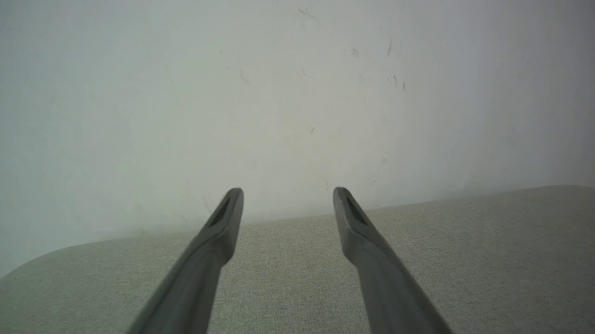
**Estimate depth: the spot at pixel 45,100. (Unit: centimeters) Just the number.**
36.8

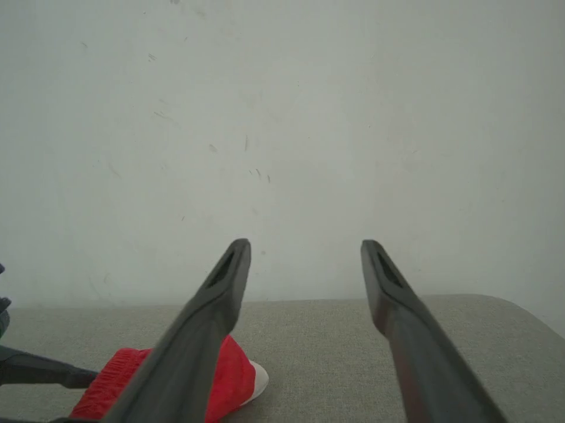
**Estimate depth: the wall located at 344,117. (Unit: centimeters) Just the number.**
49.7

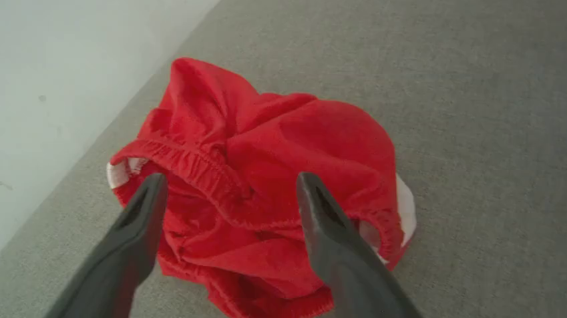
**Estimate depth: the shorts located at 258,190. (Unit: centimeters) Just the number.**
17.3

